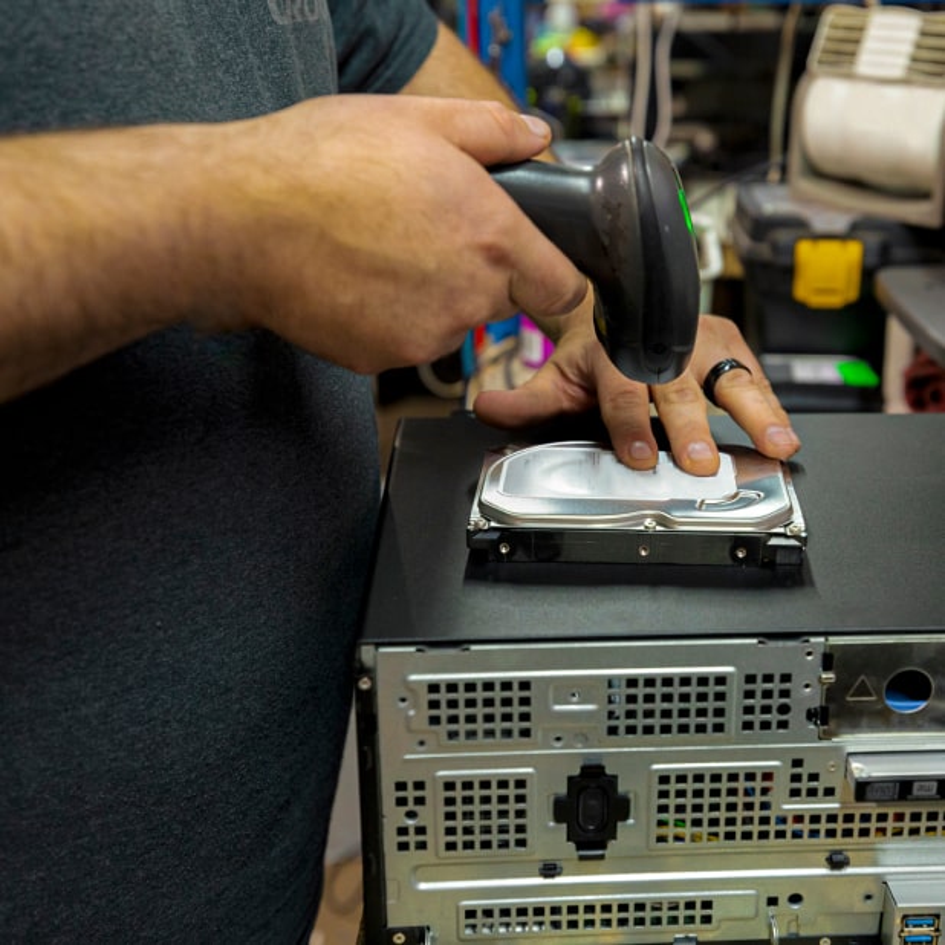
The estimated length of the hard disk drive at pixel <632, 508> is 14.8 centimetres.
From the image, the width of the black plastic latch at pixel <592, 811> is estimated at 3.2 centimetres.
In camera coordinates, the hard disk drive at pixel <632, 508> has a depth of 82.6 centimetres.
